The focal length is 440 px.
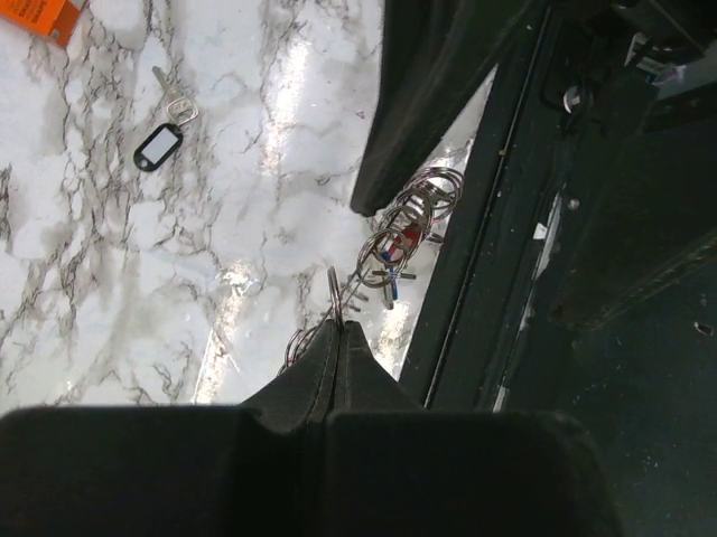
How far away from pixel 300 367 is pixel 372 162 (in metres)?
0.050

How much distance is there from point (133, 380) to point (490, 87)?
1.393ft

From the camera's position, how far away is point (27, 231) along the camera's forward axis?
36.9cm

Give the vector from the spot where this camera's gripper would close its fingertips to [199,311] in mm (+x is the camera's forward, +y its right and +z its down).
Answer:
(242, -138, 15)

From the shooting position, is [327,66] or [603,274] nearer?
[603,274]

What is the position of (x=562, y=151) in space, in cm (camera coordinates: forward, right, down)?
(42.4, 19.6, -11.9)

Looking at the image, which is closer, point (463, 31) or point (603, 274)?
point (463, 31)

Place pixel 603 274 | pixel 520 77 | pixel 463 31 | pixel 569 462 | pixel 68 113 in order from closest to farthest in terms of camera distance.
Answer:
pixel 569 462, pixel 463 31, pixel 603 274, pixel 68 113, pixel 520 77

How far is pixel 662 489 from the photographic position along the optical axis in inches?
18.09

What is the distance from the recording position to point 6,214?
366mm

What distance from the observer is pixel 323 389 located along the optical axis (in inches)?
3.38

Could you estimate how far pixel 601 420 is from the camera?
0.446m

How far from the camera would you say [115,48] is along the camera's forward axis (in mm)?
369

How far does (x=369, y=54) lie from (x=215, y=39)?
135mm

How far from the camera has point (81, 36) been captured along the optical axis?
0.365 m

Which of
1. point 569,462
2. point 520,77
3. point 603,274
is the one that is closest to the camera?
point 569,462

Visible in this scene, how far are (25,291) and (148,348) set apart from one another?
0.369 feet

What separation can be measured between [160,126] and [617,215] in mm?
367

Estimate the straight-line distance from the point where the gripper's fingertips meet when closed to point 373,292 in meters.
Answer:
0.261

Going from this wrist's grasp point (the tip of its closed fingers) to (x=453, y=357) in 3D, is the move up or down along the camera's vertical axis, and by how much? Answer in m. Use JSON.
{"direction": "down", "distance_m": 0.062}

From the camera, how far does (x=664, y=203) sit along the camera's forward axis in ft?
0.371

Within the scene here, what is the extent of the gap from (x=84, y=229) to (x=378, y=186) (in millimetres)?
368

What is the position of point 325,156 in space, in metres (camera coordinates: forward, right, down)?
(0.397, -0.033, -0.107)

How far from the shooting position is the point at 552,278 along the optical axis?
42.9 cm

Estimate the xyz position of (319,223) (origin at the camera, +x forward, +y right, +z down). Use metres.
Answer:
(0.400, -0.038, -0.046)

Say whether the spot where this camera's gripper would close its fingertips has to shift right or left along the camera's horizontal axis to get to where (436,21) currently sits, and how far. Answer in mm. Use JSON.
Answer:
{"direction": "right", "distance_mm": 23}

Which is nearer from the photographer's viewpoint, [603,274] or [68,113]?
[603,274]
